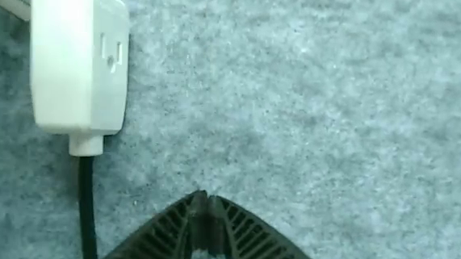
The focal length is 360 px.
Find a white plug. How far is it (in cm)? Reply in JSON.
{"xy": [79, 38], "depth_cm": 11.4}
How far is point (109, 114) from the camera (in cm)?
13.0
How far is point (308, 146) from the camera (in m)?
0.143
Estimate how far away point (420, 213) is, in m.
0.139
